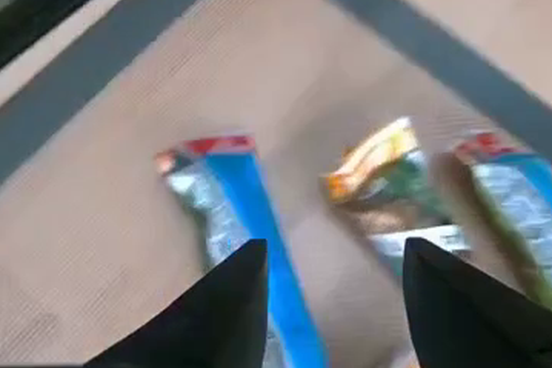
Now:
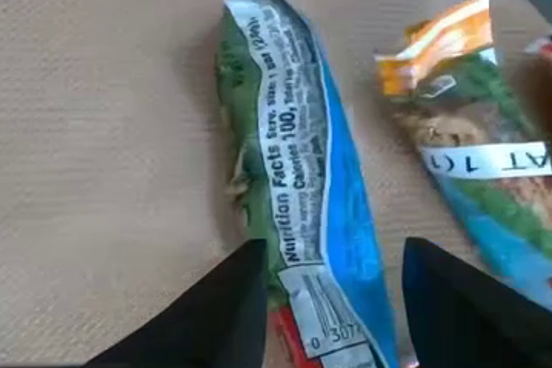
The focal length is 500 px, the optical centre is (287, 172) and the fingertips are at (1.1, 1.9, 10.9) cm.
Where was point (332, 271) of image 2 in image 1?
[281, 339]
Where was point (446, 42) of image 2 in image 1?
[375, 156]
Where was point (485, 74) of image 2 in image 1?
[407, 175]
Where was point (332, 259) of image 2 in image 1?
[282, 330]
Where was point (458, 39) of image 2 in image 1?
[385, 152]
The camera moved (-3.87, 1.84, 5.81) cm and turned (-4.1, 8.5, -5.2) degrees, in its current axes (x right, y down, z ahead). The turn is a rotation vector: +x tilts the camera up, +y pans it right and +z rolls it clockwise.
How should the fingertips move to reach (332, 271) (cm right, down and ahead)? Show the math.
Match in image 1: (281, 339)
Lens distortion: small
Corrected for the turn = (281, 339) rotated by (4.1, -8.5, 5.2) degrees = (194, 298)
Disparity in x = 194 − 332 = -138 px
Pixels from centre = 194 − 287 = -93 px
Depth = (focal length × move right − pixels from centre × move ahead) / disparity = (500 × (-3.87) − (-93) × 5.81) / (-138) = (-1935 − (-540.33)) / (-138) = -1394.67 / (-138) = 10.1 cm
Right of the camera = (x − centre x) × depth / focal length = (332 − 287) × 10.1 / 500 = 0.9 cm
Down from the camera = (y − centre y) × depth / focal length = (271 − 172) × 10.1 / 500 = 2.0 cm
Offset = (right, down, depth) − fingertips = (0.9, 2.0, 10.1) − (1.1, 1.9, 10.9) = (-0.2, 0.1, -0.8) cm
Between the fingers? yes
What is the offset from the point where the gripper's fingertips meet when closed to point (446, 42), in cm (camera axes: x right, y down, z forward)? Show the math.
Match in image 1: (375, 156)
Lens distortion: small
Corrected for the turn = (375, 156) rotated by (4.1, -8.5, 5.2) degrees = (303, 125)
Disparity in x = 303 − 446 = -143 px
Pixels from centre = 303 − 287 = 16 px
Depth = (focal length × move right − pixels from centre × move ahead) / disparity = (500 × (-3.87) − 16 × 5.81) / (-143) = (-1935 − 92.96) / (-143) = -2027.96 / (-143) = 14.2 cm
Right of the camera = (x − centre x) × depth / focal length = (446 − 287) × 14.2 / 500 = 4.5 cm
Down from the camera = (y − centre y) × depth / focal length = (42 − 172) × 14.2 / 500 = -3.7 cm
Offset = (right, down, depth) − fingertips = (4.5, -3.7, 14.2) − (1.1, 1.9, 10.9) = (3.4, -5.6, 3.3) cm
Between the fingers? no
